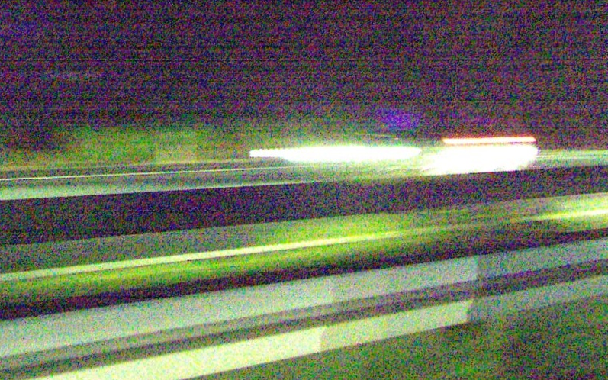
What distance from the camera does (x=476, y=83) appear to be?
41.0 meters

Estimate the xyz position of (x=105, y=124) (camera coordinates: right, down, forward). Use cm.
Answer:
(-728, -225, 2685)

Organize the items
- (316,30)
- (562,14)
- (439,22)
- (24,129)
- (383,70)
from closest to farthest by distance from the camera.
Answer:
(24,129), (316,30), (383,70), (439,22), (562,14)

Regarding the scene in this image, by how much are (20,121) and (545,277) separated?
23897 millimetres

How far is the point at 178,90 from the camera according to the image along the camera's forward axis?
1164 inches

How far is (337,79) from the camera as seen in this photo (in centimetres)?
3837

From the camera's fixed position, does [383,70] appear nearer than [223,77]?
No

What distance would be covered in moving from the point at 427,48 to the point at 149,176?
23792mm

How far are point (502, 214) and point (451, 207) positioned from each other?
50 cm

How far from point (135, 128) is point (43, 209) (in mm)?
22547

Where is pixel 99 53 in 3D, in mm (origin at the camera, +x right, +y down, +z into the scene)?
(-7768, -4969, 27527)

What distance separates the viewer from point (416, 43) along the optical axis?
125 feet

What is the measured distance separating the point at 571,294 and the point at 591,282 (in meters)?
0.17

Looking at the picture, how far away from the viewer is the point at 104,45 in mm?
27004

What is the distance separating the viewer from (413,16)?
3780 centimetres

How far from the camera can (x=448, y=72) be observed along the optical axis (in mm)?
39729

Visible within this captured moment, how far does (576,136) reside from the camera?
4387 cm

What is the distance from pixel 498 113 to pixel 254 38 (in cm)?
1493

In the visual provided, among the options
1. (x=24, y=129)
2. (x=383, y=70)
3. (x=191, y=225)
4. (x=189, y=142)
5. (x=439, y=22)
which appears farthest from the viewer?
(x=439, y=22)

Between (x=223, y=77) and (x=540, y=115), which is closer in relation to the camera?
(x=223, y=77)

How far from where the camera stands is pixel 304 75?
32.9 meters

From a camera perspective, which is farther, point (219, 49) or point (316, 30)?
point (316, 30)

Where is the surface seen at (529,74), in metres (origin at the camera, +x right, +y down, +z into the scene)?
(12.26, -6.27, 43.92)
